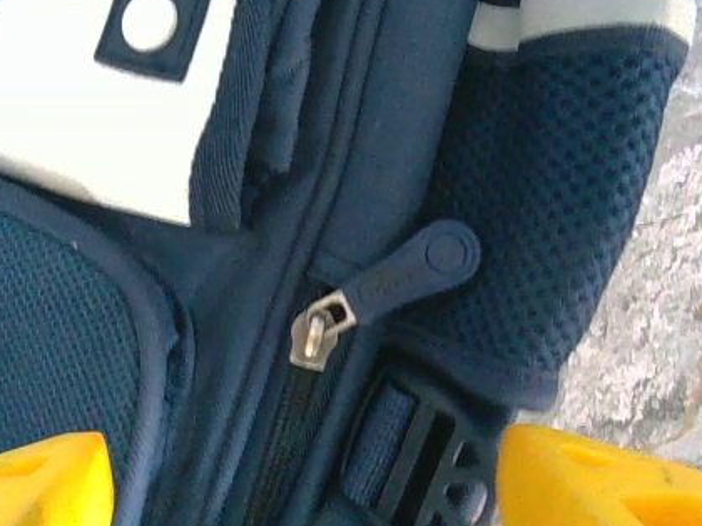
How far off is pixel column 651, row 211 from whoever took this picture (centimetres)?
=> That's 18.8 cm.
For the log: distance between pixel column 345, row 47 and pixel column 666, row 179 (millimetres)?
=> Roughly 108 mm in a straight line.
